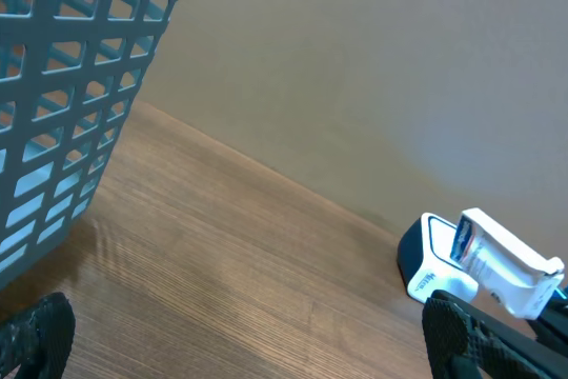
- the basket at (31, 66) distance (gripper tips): 0.120 m
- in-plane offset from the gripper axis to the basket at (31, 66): 0.083 m to the left, then 0.058 m up
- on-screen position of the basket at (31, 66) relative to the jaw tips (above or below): above
